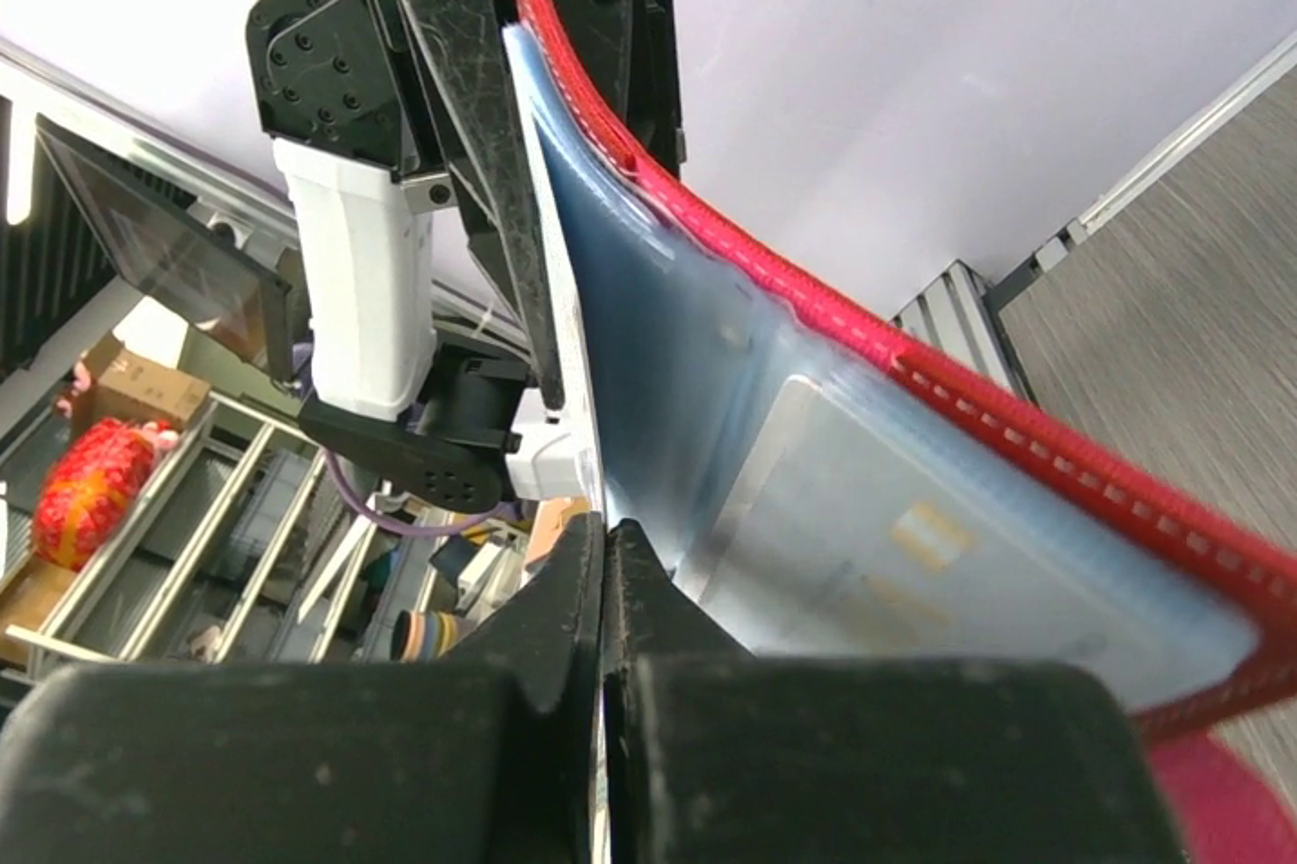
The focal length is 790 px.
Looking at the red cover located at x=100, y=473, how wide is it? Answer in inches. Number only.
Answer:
13.8
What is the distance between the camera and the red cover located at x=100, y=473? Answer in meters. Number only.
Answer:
3.446
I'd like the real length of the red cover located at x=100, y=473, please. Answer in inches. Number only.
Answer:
26.0
